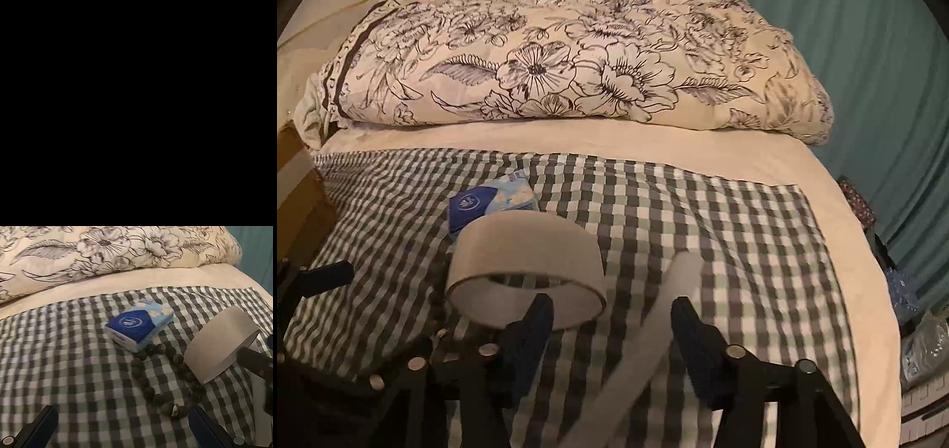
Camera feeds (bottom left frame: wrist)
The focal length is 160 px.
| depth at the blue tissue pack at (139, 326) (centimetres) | 17.6 |
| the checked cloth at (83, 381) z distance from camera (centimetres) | 14.9 |
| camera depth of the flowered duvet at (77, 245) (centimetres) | 25.3 |
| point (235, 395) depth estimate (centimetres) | 14.3 |
